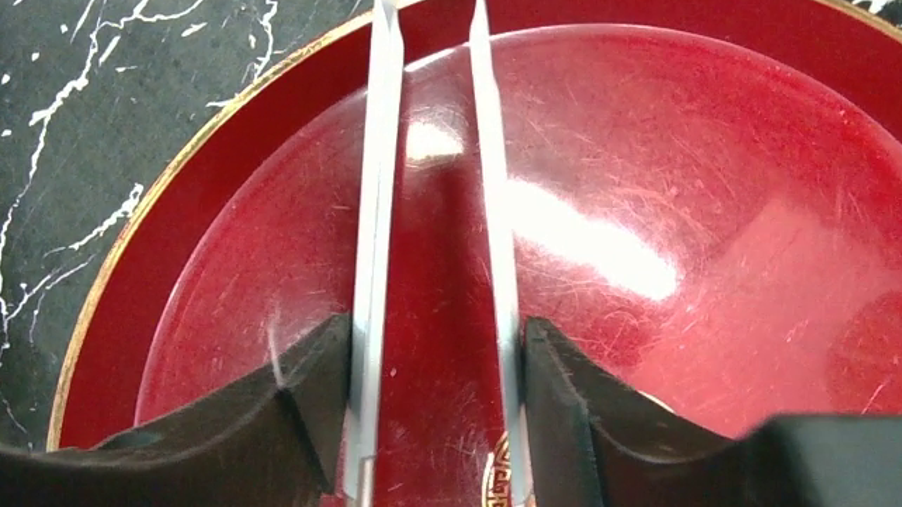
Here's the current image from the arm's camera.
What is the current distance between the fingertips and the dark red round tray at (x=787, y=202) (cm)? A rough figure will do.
11 cm
